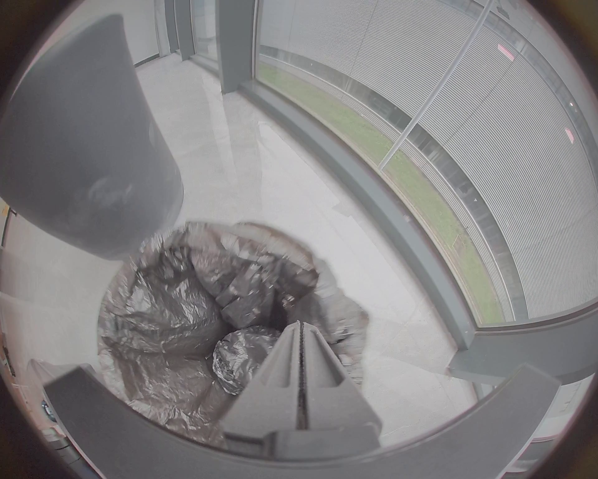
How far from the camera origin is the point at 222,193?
1.297 ft

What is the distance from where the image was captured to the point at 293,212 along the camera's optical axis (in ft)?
1.335

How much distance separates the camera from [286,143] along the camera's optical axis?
488mm

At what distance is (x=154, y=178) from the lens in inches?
9.14

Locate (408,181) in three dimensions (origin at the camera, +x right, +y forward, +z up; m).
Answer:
(0.297, 0.366, 0.159)

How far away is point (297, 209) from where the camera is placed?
0.411 m

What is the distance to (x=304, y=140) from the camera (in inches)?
19.23

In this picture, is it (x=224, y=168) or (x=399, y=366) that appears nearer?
(x=399, y=366)

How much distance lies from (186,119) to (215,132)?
0.690 ft

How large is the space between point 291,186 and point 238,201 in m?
0.148

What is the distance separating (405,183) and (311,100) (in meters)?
0.424

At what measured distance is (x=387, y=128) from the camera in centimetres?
33.0

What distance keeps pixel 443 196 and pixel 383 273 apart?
247 millimetres

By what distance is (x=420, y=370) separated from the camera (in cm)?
30.4

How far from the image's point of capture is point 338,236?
40.1 cm

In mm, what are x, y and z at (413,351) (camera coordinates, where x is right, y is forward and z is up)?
(310, 322, -295)

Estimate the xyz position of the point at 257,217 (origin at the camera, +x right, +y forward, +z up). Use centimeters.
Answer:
(-9.8, 38.7, 5.7)

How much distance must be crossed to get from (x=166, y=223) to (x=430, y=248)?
687 millimetres

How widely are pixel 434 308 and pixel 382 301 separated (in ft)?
0.649
